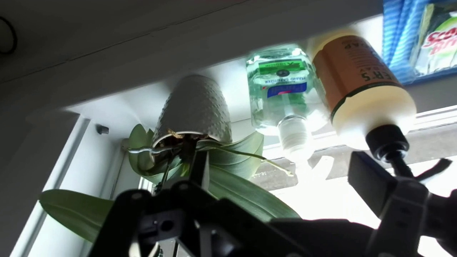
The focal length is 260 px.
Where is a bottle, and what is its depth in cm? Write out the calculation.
Position in the image: (289, 112)
Opposite edges: (251, 112), (320, 96)
Apparent size = sqrt((320 - 251)**2 + (112 - 96)**2) = 71 px
True size ~ 6.5 cm
Depth = focal length * true size / apparent size = 260 * 6.5 / 71 = 23.8 cm
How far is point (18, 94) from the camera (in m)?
0.486
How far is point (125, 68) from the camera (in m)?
0.393
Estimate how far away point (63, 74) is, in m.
0.474
